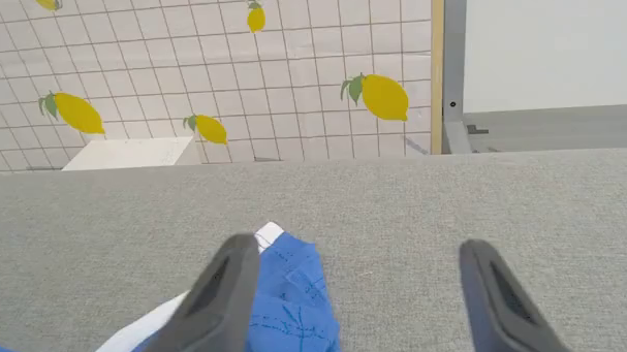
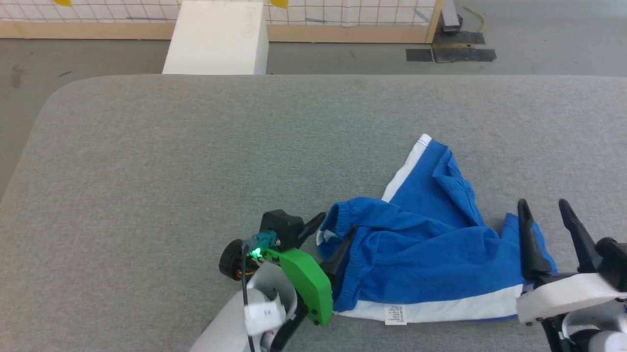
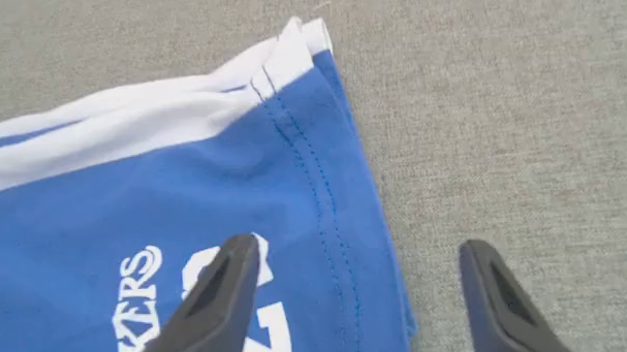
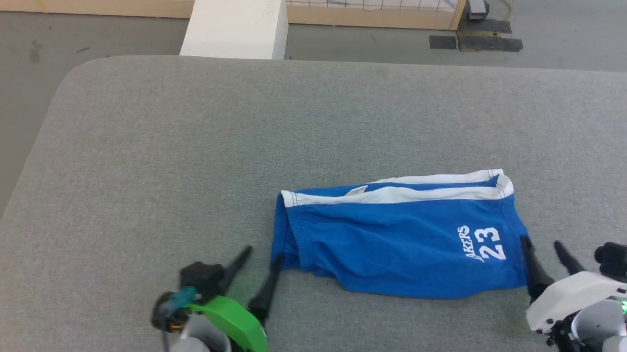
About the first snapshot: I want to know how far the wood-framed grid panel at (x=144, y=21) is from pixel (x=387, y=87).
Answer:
42.9 centimetres.
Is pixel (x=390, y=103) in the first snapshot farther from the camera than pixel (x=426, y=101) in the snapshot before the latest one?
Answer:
Yep.
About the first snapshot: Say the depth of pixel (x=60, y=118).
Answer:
102.6 centimetres.
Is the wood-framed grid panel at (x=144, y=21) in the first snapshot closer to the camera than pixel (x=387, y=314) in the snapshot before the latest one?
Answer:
Nope.
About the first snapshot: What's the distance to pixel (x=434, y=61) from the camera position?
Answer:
85.1 centimetres.
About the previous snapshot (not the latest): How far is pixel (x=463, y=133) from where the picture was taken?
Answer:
16.3 centimetres.
